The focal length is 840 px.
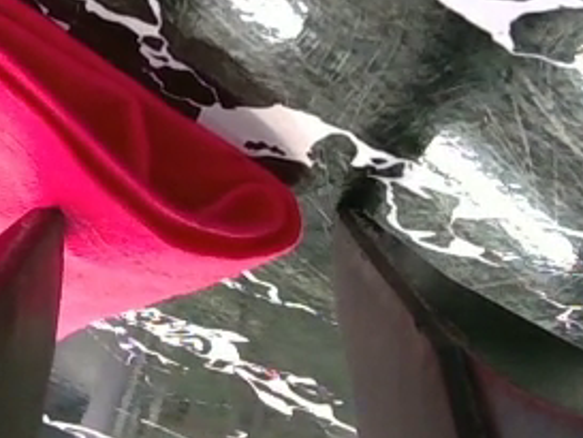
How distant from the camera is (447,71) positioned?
114 millimetres

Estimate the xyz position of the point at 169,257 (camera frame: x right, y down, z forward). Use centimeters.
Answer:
(-2.0, 0.6, 14.0)

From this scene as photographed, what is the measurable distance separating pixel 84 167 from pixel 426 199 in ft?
0.184

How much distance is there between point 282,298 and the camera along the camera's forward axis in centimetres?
18.5

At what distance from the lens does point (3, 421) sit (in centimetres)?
10.5

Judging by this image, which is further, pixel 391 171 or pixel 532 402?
pixel 391 171

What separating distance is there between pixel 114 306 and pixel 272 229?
4.7 centimetres

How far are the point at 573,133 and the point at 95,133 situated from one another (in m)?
0.070

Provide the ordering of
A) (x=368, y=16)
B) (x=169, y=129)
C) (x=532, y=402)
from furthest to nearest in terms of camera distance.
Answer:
(x=169, y=129)
(x=368, y=16)
(x=532, y=402)

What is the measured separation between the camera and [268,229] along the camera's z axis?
138 mm

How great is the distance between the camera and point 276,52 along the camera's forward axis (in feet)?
0.386

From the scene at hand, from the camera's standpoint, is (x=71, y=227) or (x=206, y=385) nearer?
(x=71, y=227)

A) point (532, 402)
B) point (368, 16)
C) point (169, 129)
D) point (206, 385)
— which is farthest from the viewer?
point (206, 385)

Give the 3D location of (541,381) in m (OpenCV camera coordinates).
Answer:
(0.022, 0.014, 0.080)

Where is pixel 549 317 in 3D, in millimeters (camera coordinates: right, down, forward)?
(48, 18, 167)

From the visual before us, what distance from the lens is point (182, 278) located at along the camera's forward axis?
0.150 metres

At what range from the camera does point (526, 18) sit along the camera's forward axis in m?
0.103

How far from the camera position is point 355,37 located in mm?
112

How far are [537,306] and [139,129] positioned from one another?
0.083m

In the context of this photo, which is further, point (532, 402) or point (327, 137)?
point (327, 137)

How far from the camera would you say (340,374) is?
215 millimetres
